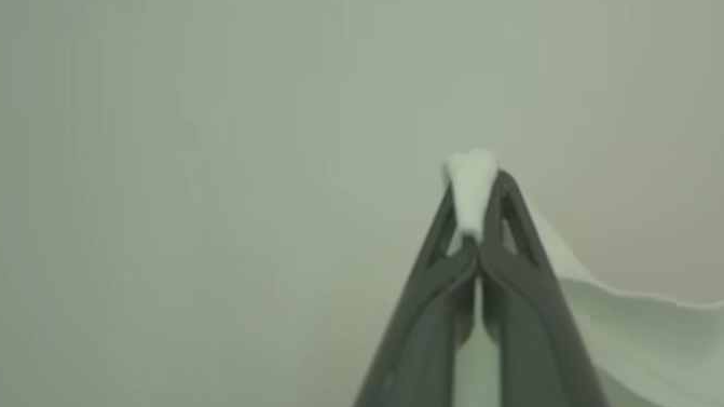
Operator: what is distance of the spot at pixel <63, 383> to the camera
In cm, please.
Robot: approximately 23.7 cm
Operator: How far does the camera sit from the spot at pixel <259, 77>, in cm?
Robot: approximately 33.2 cm
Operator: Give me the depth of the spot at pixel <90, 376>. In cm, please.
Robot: approximately 23.8 cm
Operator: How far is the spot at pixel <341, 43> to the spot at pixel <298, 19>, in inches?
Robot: approximately 1.2 in
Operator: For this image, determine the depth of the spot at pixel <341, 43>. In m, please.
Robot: approximately 0.341 m
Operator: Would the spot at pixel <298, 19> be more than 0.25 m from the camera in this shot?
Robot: yep
